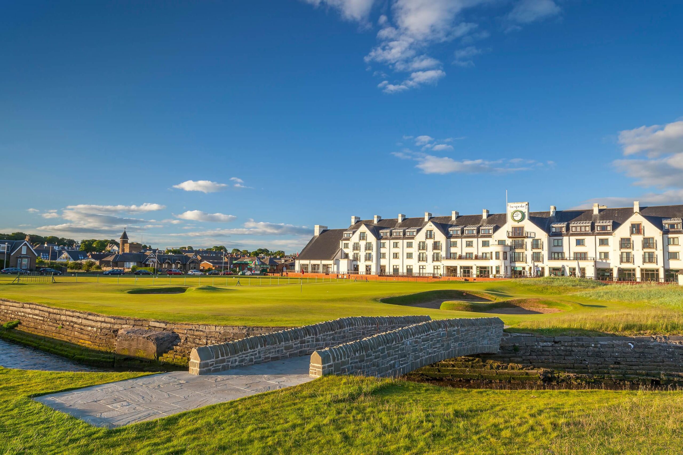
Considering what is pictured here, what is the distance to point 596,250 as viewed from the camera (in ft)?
218

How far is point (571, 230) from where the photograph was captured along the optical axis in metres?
69.1

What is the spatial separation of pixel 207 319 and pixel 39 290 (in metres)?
25.8

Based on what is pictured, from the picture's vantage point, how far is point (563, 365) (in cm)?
1791

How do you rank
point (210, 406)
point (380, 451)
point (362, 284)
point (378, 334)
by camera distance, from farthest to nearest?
point (362, 284)
point (378, 334)
point (210, 406)
point (380, 451)

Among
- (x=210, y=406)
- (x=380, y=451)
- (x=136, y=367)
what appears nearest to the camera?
(x=380, y=451)

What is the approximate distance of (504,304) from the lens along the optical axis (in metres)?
34.1

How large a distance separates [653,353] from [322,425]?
17.4 meters

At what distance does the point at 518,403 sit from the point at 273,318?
12096 mm

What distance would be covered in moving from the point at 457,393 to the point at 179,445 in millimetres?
7243

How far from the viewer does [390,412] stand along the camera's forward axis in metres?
7.94

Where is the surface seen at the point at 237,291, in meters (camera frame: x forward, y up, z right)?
(39.97, -6.00, -9.76)

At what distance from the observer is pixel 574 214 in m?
71.4

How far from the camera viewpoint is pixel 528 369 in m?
17.9

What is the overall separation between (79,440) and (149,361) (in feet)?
37.7

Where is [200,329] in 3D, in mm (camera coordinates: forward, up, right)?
(16781, -4048, -5582)

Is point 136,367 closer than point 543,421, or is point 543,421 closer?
point 543,421

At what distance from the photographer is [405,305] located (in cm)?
3303

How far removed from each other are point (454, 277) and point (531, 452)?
68311mm

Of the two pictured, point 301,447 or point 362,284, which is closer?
point 301,447

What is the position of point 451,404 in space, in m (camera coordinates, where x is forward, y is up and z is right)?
(8.98, -3.75, 2.33)

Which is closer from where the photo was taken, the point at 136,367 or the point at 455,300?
the point at 136,367

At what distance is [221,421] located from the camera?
7.04 meters
